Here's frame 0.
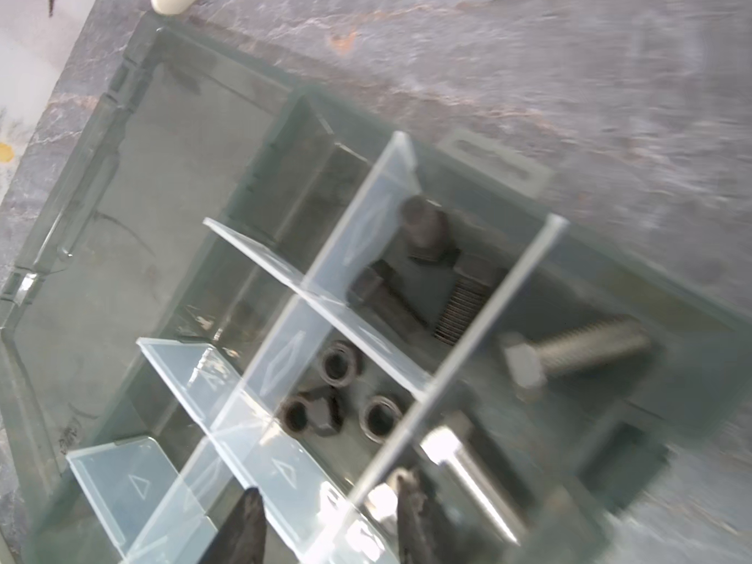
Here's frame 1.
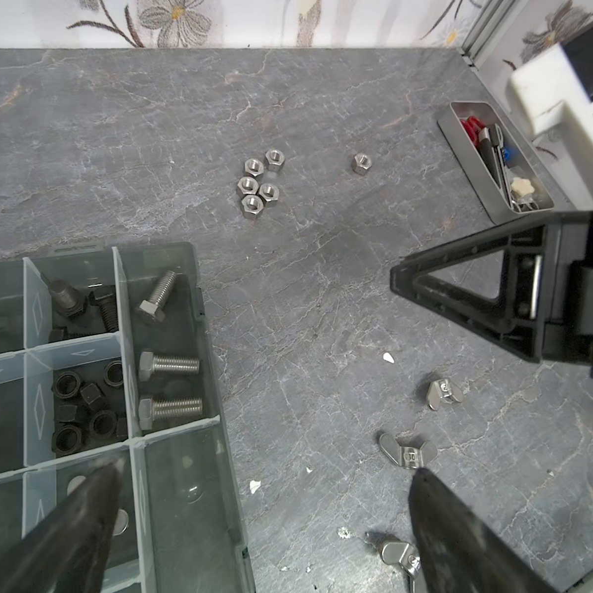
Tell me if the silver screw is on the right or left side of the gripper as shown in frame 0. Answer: right
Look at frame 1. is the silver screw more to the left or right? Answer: left
